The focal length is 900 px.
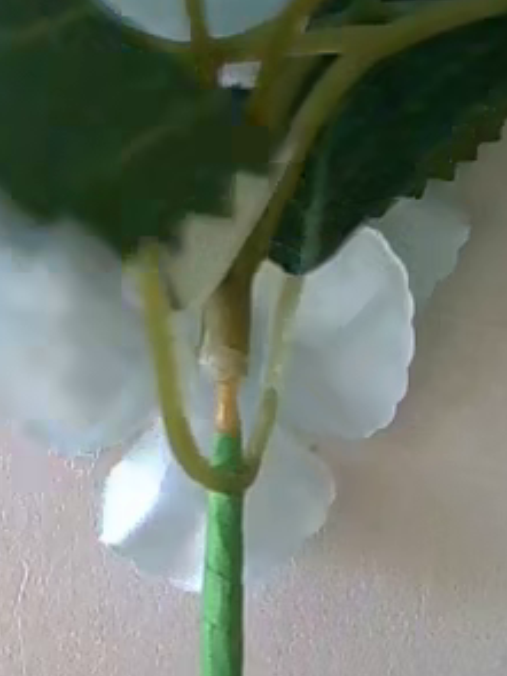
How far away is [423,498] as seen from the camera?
133 millimetres

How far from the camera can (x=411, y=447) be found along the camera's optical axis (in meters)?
0.134

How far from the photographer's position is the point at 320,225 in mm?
98

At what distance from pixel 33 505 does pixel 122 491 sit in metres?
0.015

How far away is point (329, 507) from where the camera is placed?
0.129 m

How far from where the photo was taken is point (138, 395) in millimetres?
117

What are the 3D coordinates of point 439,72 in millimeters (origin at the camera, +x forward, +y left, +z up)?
(95, -19, 27)

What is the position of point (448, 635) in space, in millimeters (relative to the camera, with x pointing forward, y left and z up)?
(129, -28, -44)

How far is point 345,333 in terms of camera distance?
12.3 cm

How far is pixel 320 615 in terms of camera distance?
0.128m

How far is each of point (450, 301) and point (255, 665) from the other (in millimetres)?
62

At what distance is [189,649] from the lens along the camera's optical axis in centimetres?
12.5

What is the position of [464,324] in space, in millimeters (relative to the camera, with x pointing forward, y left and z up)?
(139, -32, 2)

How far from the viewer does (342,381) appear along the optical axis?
12.5 cm
